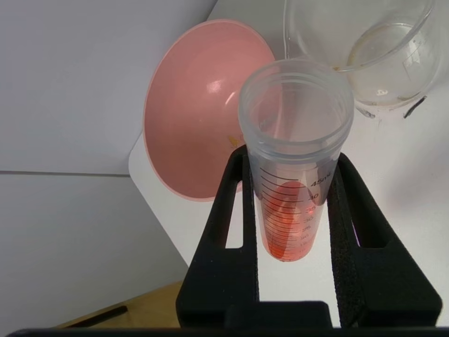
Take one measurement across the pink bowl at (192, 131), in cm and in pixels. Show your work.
Real size ~ 14.8 cm
Edge pixels: (170, 189), (230, 20)
Size in pixels = sqrt((230 - 170)**2 + (189 - 20)**2) = 179 px
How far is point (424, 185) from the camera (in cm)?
22.7
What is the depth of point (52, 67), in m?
0.280
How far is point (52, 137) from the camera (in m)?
0.325
